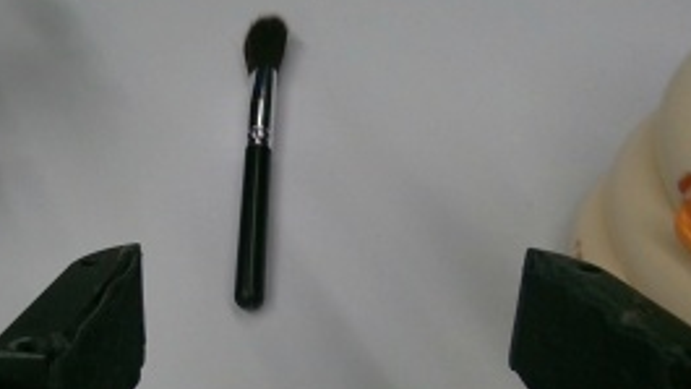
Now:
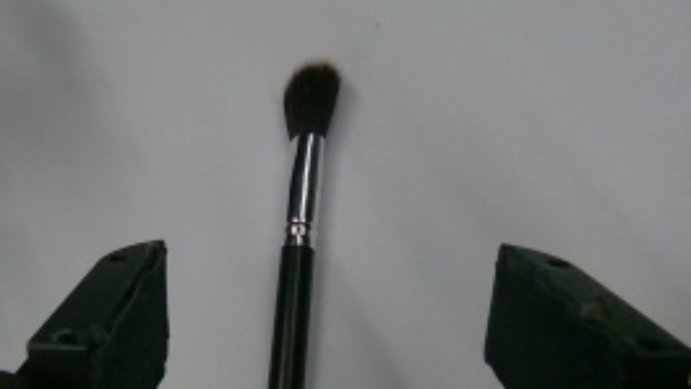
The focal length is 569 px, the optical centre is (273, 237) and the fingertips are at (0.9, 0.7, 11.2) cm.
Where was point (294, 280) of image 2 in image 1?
[255, 169]
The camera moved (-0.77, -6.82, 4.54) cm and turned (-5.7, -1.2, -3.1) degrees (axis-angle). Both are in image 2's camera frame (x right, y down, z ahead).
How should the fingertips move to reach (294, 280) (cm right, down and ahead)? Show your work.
Same point in image 1: (255, 169)
Lens distortion: small
Without the rotation = (255, 169) rotated by (5.7, 1.2, 3.1) degrees = (272, 110)
Shift in y = 110 − 280 = -170 px
Pixels from centre = 110 − 237 = -127 px
Depth = (focal length × move down − pixels from centre × move ahead) ÷ shift = (569 × (-6.82) − (-127) × 4.54) ÷ (-170) = (-3880.58 − (-576.58)) ÷ (-170) = -3304 ÷ (-170) = 19.4 cm
Right of the camera = (x − centre x) × depth ÷ focal length = (294 − 273) × 19.4 ÷ 569 = 0.7 cm
Down from the camera = (y − centre y) × depth ÷ focal length = (280 − 237) × 19.4 ÷ 569 = 1.5 cm
Offset = (right, down, depth) − fingertips = (0.7, 1.5, 19.4) − (0.9, 0.7, 11.2) = (-0.2, 0.8, 8.2) cm
Between the fingers? no
